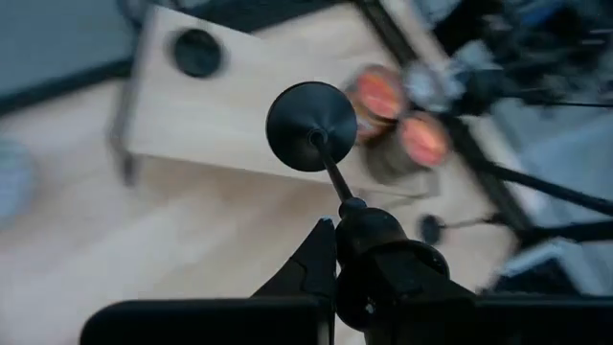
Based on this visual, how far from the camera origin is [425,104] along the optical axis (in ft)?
1.36

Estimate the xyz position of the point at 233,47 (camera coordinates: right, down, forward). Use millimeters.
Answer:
(-99, -169, 406)

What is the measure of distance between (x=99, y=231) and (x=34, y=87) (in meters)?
0.22

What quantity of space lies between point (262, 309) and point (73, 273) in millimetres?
470

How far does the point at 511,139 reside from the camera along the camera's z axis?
2353mm

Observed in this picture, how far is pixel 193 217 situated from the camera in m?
0.47

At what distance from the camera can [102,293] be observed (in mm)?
394

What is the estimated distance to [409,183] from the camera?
1.561 ft

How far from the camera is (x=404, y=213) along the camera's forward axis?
64.6cm

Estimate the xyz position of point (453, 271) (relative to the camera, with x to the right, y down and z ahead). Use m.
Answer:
(0.310, 0.205, 0.659)

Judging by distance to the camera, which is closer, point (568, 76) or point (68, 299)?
point (68, 299)

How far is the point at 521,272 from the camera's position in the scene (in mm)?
790

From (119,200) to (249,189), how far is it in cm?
18.8

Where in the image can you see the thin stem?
(331, 172)

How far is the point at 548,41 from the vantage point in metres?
0.46

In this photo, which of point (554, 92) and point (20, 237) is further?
point (554, 92)

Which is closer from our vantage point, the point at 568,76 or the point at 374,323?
the point at 374,323

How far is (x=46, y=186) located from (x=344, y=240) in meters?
0.47
